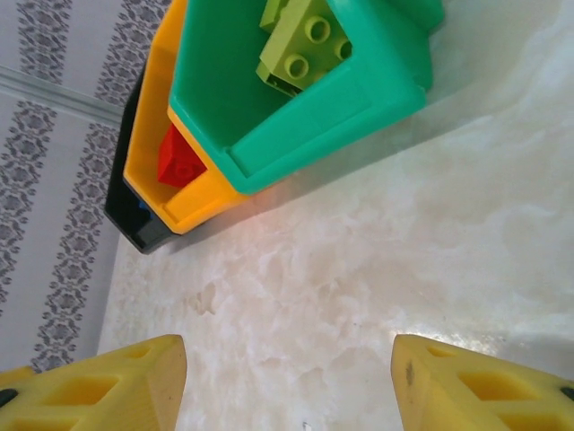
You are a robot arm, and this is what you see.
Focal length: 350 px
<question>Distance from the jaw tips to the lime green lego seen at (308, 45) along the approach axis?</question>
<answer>The lime green lego seen at (308, 45) is 9.4 cm ahead.</answer>
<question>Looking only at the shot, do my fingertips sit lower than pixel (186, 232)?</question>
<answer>Yes.</answer>
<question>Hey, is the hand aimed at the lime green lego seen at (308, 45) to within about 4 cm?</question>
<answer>no</answer>
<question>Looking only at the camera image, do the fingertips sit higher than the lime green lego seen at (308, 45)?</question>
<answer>No.</answer>
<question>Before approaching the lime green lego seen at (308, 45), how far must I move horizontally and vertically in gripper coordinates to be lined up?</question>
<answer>Aligning the claw with the lime green lego seen at (308, 45) in the tool frame takes 0.8 cm to the right and 7.4 cm up.</answer>
